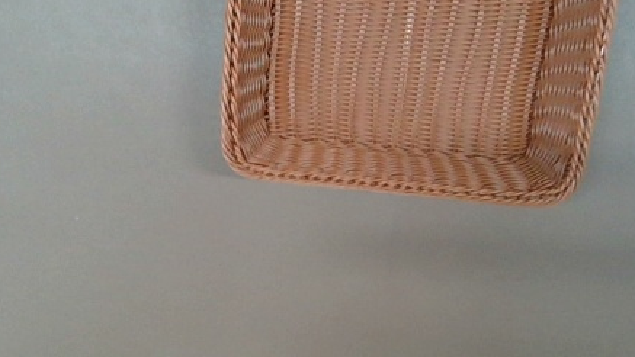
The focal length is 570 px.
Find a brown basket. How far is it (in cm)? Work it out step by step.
Pixel: (416, 54)
Edge pixels: (227, 35), (603, 73)
Apparent size = sqrt((603 - 227)^2 + (73 - 35)^2) = 378 px
True size: about 34.3 cm
Depth = focal length * true size / apparent size = 570 * 34.3 / 378 = 51.7 cm
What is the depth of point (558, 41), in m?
0.548
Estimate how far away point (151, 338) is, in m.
0.657
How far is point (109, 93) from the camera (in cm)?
59.0
